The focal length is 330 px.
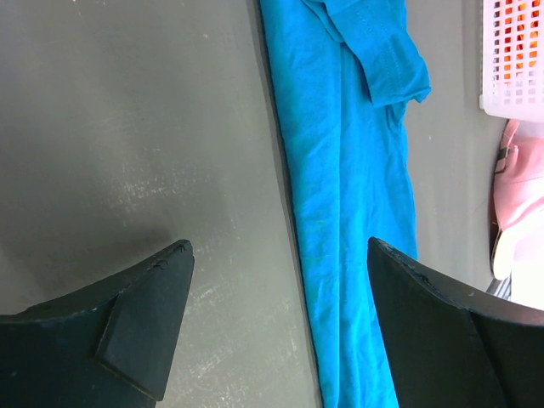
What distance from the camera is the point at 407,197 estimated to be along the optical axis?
28.2 cm

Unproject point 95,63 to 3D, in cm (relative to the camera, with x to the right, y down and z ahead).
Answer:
(-6.9, -5.4, 12.5)

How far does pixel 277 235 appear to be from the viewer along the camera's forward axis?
0.204 m

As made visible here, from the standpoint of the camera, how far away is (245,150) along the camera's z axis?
17.9 centimetres

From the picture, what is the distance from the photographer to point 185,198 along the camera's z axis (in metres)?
0.158

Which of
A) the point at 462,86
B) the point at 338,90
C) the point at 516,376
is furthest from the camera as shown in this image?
the point at 462,86

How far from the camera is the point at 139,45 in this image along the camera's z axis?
13.6cm

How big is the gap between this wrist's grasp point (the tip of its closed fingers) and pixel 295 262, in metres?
0.072

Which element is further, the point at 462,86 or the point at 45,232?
the point at 462,86

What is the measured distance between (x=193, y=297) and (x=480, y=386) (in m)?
0.130

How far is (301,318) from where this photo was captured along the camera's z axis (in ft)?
0.748

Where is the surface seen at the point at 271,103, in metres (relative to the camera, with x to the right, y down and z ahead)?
(-0.003, -0.058, 0.189)

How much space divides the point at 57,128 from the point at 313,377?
0.227 m

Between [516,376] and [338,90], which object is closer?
[516,376]

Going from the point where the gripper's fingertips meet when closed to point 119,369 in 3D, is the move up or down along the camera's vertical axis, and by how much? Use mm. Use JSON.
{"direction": "down", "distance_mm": 22}

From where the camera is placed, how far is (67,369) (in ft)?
0.209

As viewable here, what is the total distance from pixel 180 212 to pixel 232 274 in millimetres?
48

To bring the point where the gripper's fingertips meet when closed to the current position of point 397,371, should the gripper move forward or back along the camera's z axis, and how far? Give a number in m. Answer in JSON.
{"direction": "back", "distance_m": 0.039}

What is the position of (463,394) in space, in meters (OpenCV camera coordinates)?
(0.041, 0.042, 0.073)

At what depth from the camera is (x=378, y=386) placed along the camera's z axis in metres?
0.279

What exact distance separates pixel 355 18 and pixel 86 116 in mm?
161

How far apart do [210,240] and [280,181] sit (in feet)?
0.188

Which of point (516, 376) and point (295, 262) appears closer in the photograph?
point (516, 376)

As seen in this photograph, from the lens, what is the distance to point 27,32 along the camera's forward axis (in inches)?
4.36

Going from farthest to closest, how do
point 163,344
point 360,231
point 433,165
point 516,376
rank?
point 433,165 > point 360,231 > point 163,344 > point 516,376

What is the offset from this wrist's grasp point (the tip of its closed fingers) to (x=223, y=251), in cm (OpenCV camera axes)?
(-2.9, 0.6, 2.7)

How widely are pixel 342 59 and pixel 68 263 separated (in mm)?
184
